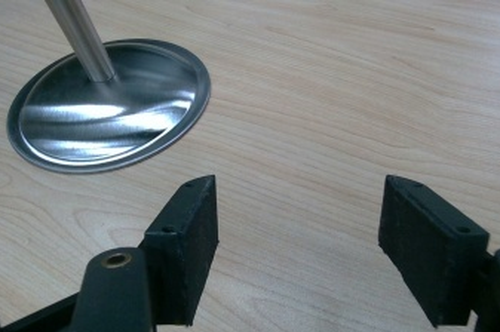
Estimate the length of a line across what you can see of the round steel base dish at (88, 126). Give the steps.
True span ≈ 14.4 cm
Edge pixels: (9, 138), (208, 75)
Apparent span = √((208 - 9)² + (138 - 75)²) = 209 px
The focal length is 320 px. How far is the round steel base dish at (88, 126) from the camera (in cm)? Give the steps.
Distance from the camera = focal length · true span / apparent span = 320 · 14.4 / 209 = 22.0 cm
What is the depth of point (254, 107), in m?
0.23
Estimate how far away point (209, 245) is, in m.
0.09
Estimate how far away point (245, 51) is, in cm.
27.6
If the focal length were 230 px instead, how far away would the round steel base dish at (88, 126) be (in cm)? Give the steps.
Distance from the camera = focal length · true span / apparent span = 230 · 14.4 / 209 = 15.8 cm
